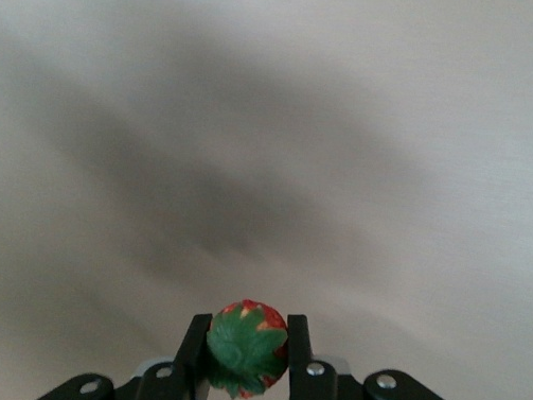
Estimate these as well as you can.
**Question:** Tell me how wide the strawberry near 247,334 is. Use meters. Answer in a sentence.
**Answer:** The width across the strawberry near 247,334 works out to 0.026 m.

